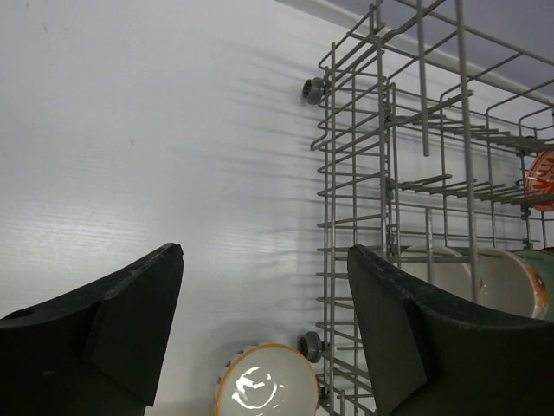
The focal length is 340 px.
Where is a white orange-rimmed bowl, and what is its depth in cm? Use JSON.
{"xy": [268, 380], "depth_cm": 37.2}
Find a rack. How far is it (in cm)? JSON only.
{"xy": [366, 192], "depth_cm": 48.3}
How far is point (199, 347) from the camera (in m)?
0.369
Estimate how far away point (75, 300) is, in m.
0.085
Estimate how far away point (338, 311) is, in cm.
43.6
